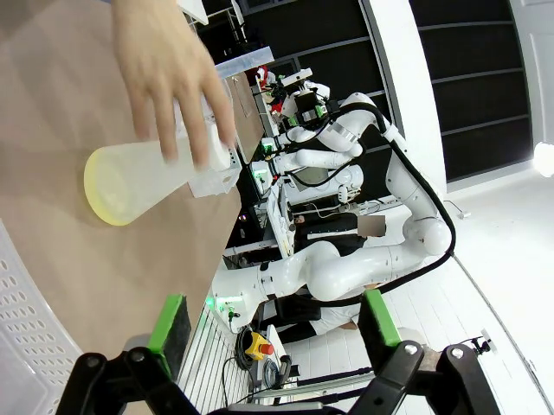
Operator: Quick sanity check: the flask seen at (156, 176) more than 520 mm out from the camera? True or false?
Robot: False.
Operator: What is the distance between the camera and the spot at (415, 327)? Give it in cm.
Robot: 261.3 cm.
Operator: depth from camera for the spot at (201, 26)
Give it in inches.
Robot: 146.4 in.
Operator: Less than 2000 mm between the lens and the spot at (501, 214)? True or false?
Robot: False.
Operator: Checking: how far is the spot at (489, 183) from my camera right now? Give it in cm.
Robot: 413.5 cm.
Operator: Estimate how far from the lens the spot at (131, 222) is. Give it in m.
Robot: 0.406 m.
